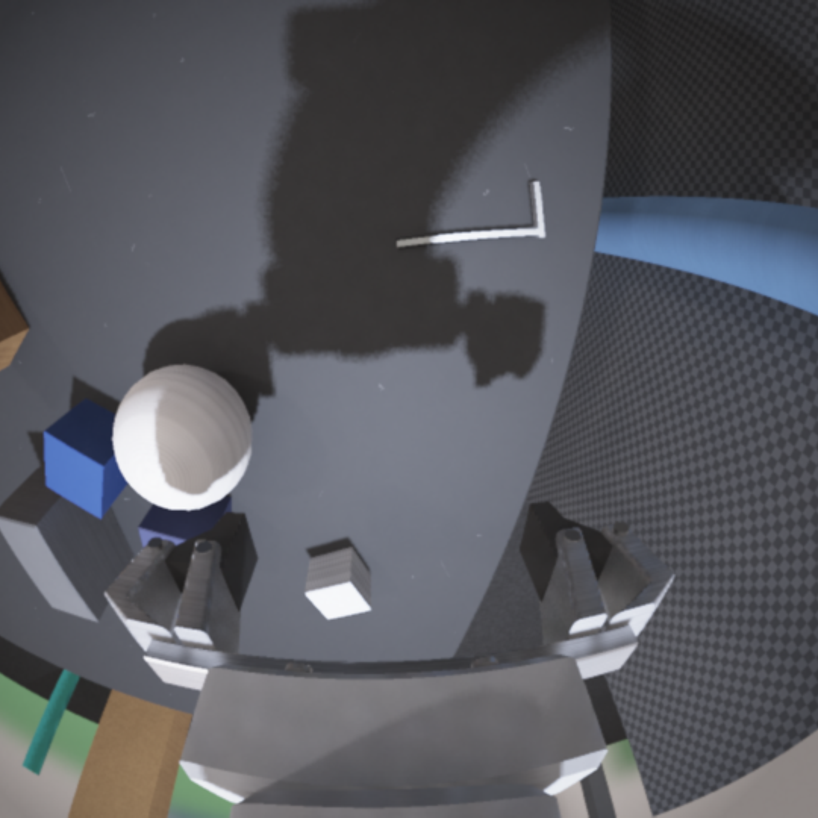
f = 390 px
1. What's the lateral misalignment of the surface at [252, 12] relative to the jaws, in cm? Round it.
5 cm to the left to line up with the surface at [252, 12].
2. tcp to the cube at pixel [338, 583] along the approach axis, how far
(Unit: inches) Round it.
Estimated 2 in.
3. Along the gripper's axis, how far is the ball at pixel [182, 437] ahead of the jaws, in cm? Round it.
Something like 2 cm.
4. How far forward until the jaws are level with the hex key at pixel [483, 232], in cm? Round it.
6 cm along the approach axis.
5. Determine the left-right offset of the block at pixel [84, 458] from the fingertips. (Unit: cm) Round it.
Estimate: 13 cm to the left.
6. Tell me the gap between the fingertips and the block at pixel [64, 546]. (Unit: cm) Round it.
Distance is 17 cm.
